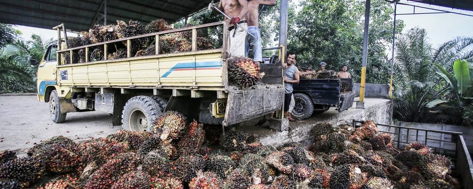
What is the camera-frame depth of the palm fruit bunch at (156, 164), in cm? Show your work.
Edges: (141, 164), (171, 164)
Actual span across the view ≈ 35.1 cm
Span in pixels = 171 − 141 = 30 px
Focal length ≈ 230 px
Depth = focal length × actual span ÷ span in pixels = 230 × 35.1 ÷ 30 = 269.1 cm
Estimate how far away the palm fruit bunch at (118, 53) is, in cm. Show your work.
Edges: (107, 55), (126, 52)
Actual span across the view ≈ 38.8 cm
Span in pixels = √((126 − 107)² + (55 − 52)²) = 19 px
Depth = focal length × actual span ÷ span in pixels = 230 × 38.8 ÷ 19 = 469.7 cm
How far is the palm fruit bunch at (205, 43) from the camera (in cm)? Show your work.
Edges: (197, 47), (214, 47)
Actual span across the view ≈ 29.4 cm
Span in pixels = 214 − 197 = 17 px
Depth = focal length × actual span ÷ span in pixels = 230 × 29.4 ÷ 17 = 397.8 cm
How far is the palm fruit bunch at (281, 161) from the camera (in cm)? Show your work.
Edges: (266, 156), (291, 172)
Actual span across the view ≈ 40.1 cm
Span in pixels = √((291 − 266)² + (172 − 156)²) = 30 px
Depth = focal length × actual span ÷ span in pixels = 230 × 40.1 ÷ 30 = 307.4 cm
